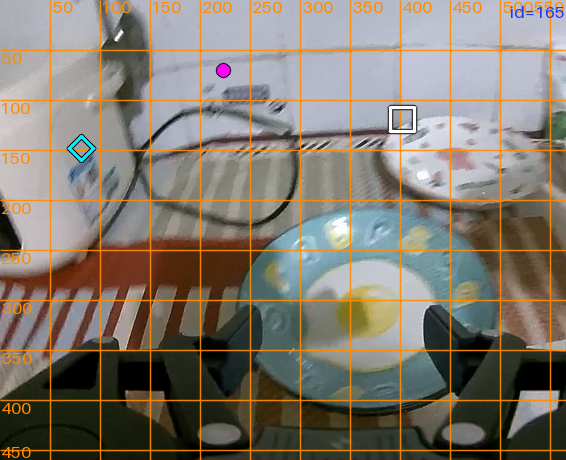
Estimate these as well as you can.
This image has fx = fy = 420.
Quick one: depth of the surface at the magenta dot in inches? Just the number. 21.0
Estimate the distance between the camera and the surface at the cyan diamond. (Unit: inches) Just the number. 15.7
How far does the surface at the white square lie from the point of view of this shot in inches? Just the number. 22.2
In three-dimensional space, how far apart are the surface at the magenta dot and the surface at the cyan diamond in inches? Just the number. 9.0
